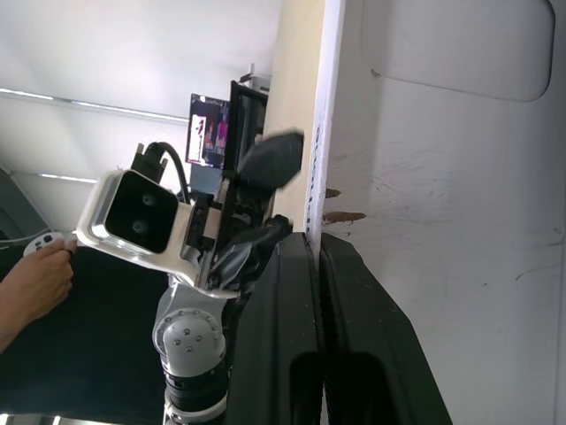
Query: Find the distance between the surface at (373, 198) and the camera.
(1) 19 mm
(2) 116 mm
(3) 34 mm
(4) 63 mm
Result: (2) 116 mm
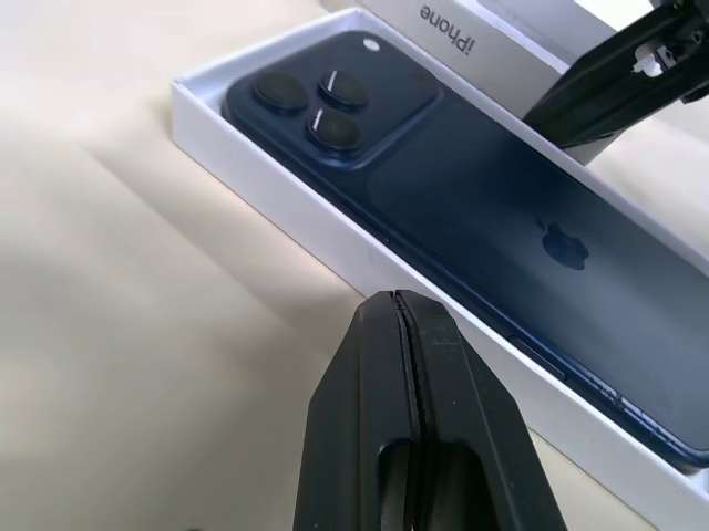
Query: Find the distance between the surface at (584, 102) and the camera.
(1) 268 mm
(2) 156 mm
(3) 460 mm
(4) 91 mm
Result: (2) 156 mm
